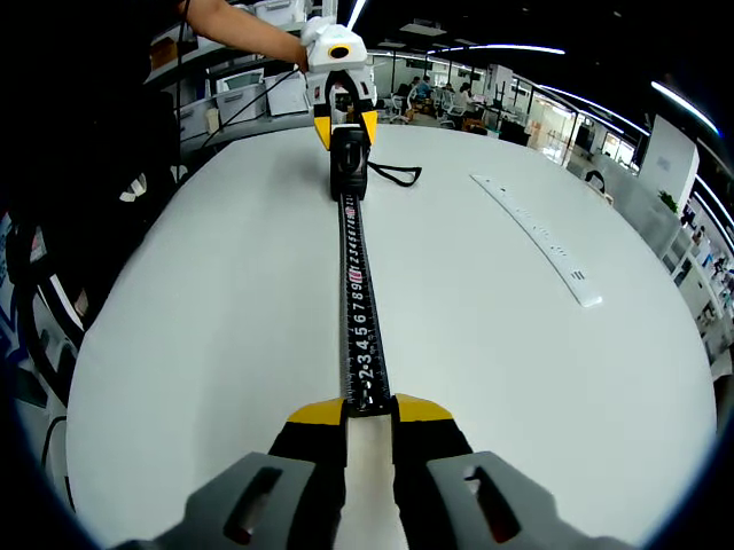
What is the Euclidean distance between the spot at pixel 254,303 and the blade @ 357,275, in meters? 0.086 m
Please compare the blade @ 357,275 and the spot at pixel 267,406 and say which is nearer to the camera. the spot at pixel 267,406
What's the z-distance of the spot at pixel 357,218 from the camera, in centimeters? 24.7 cm
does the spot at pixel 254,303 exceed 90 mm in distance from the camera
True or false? true
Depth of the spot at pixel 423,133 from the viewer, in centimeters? 60.0 cm
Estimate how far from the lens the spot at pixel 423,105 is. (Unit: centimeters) 423.5 cm
